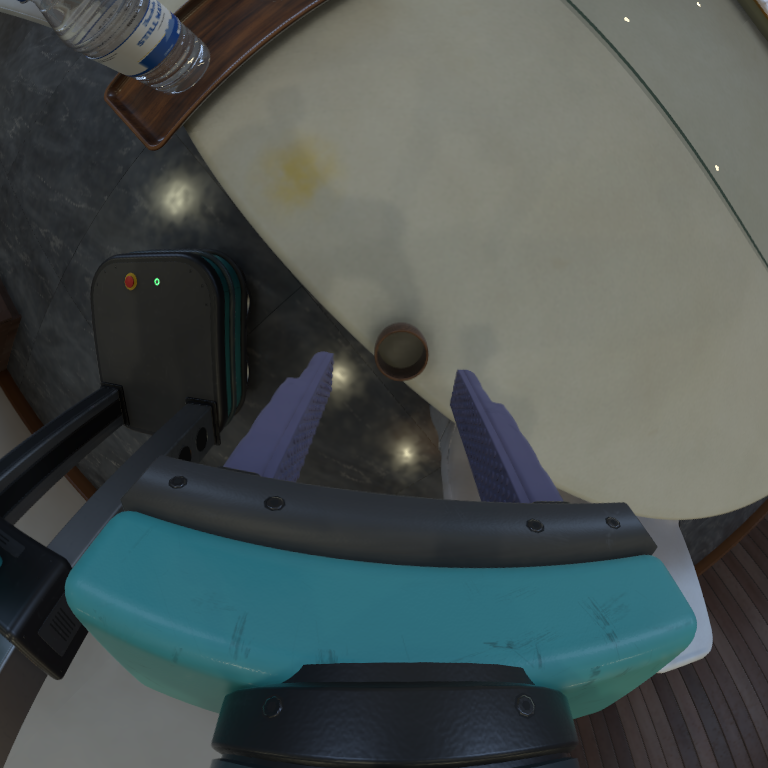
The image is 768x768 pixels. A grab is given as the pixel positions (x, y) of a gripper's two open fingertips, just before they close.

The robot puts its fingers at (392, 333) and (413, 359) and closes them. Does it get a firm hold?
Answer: No

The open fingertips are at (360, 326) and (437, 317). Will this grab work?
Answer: No

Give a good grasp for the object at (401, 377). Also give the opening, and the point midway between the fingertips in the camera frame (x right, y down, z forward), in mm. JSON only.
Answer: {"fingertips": [[363, 351], [438, 344]], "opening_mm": 66, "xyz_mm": [15, -31, 305]}

